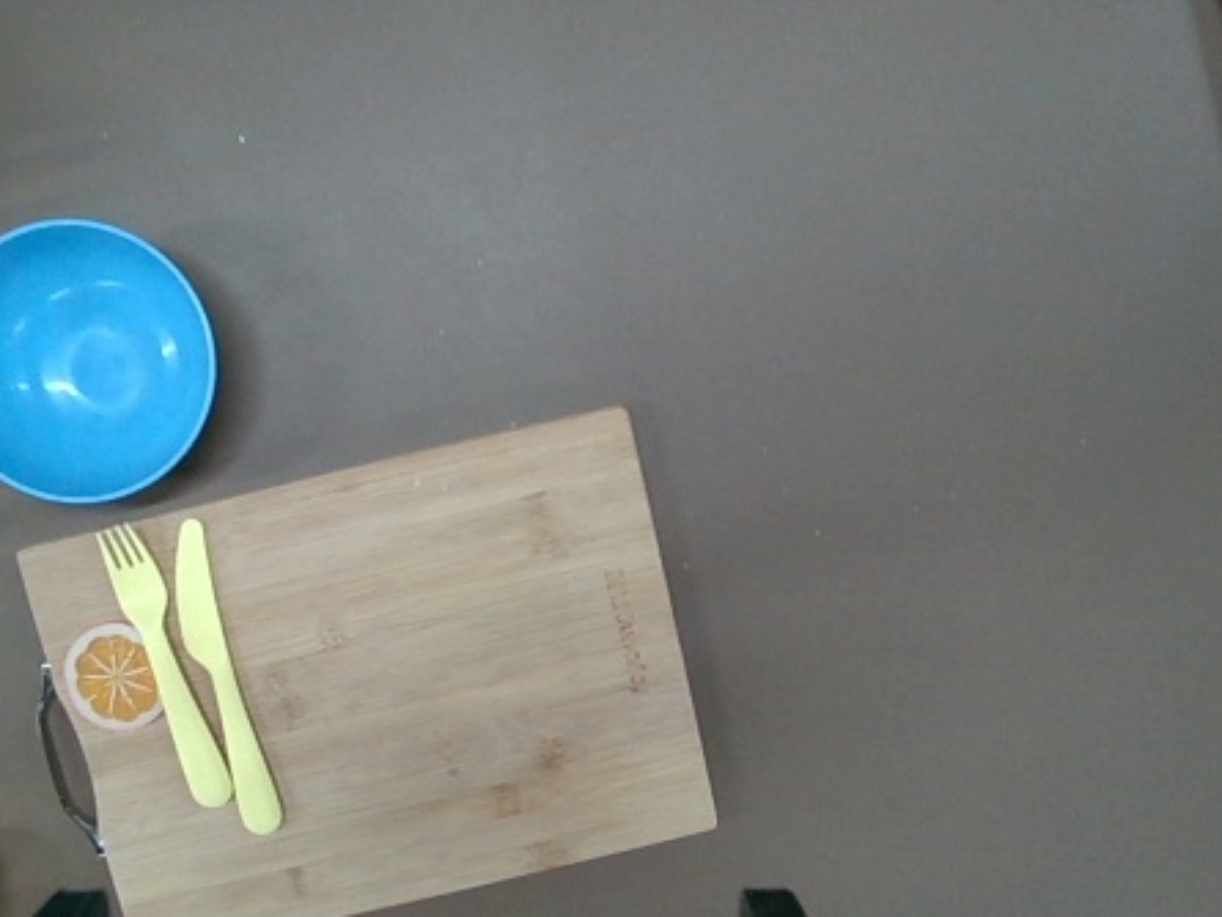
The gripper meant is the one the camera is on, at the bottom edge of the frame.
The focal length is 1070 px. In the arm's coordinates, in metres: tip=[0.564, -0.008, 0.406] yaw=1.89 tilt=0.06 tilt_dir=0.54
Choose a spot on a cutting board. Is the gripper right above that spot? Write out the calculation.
Cutting board: at (451, 621)
Going straight down, the gripper lands at: (466, 521)
Gap right in the image ~ -0.009 m
Gap up in the image ~ -0.053 m
Image right, in the arm's axes = (cos(yaw), sin(yaw)) = (cos(1.89), sin(1.89)) = (-0.314, 0.949)
Image up, in the arm's axes = (-sin(yaw), cos(yaw)) = (-0.949, -0.314)
Move = gap right * image right + gap up * image up = -0.009 * (-0.314, 0.949) + (-0.053) * (-0.949, -0.314) = (0.053, 0.008) m
New position = tip + move = (0.564, -0.008) + (0.053, 0.008) = (0.617, 0.000) m
Distance to move = sqrt(0.053**2 + 0.008**2) = 0.054 m
Lined up (within 0.02 m)? 0.054 >= 0.02, so no
